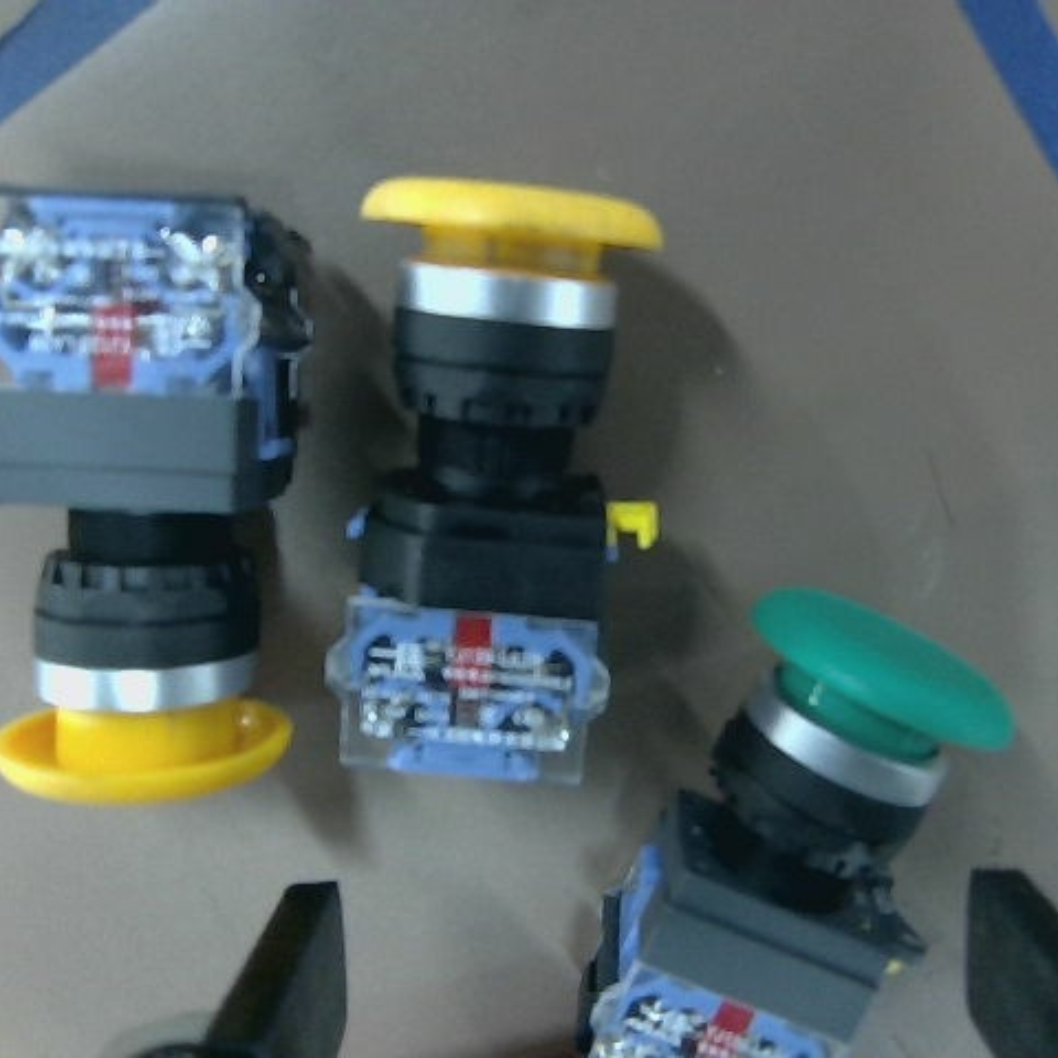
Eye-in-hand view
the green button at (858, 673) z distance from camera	129 mm.
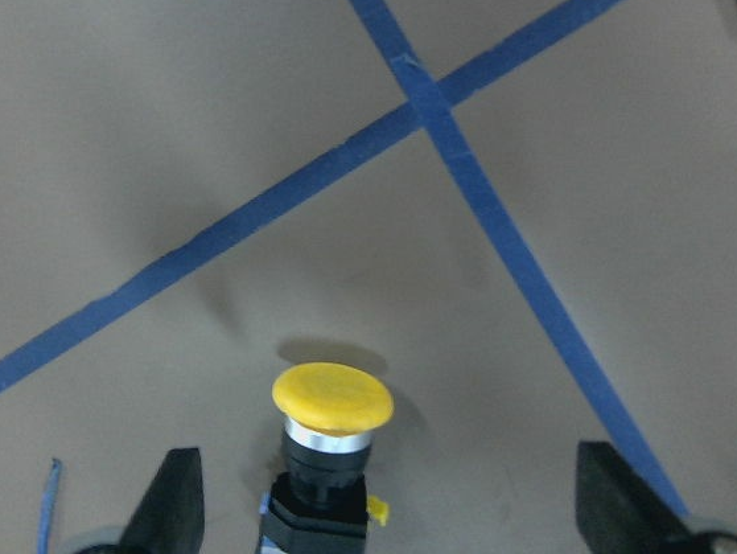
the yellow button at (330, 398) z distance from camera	189 mm.
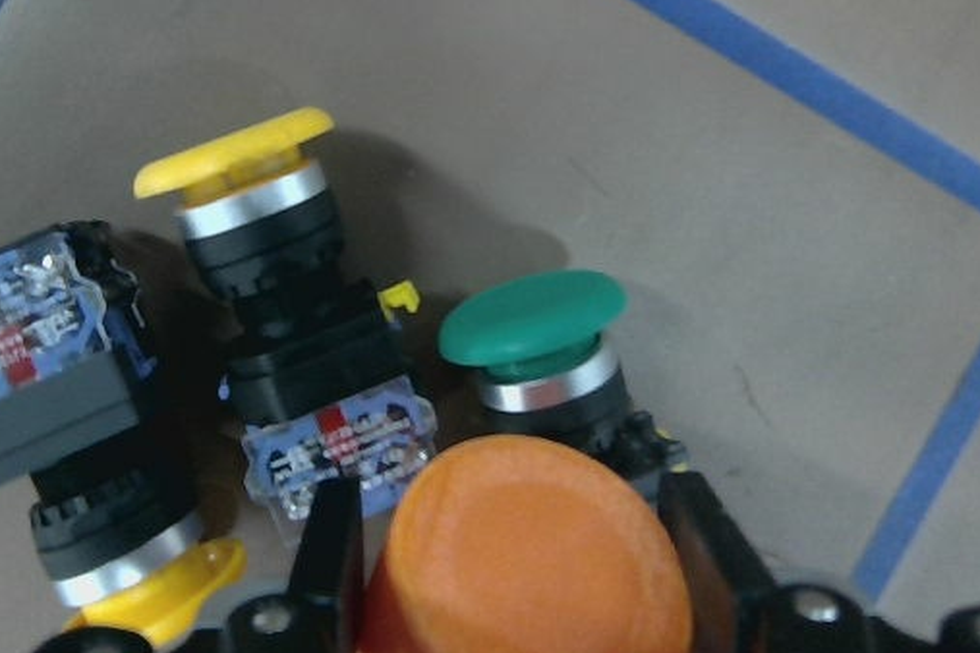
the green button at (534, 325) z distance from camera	169 mm.
